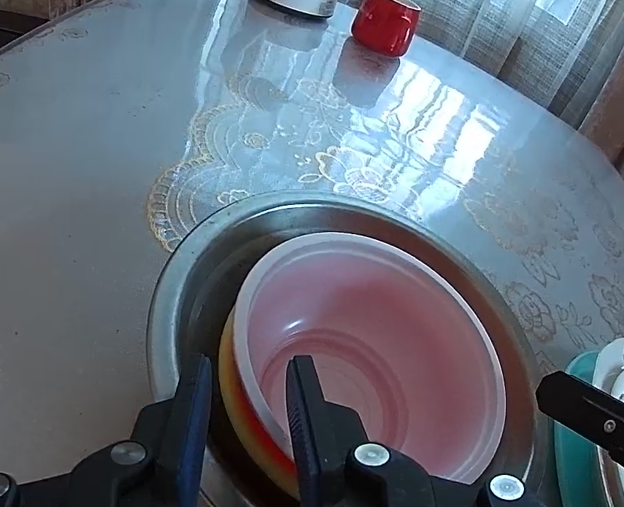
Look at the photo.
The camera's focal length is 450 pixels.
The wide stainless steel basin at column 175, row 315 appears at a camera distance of 142 millimeters.
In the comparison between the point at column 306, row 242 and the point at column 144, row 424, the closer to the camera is the point at column 144, row 424.
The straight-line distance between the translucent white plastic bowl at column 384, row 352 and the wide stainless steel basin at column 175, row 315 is 95 millimeters.
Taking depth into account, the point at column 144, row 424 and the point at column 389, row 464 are 52 millimeters apart.
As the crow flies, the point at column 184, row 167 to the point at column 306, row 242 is 139 millimeters.
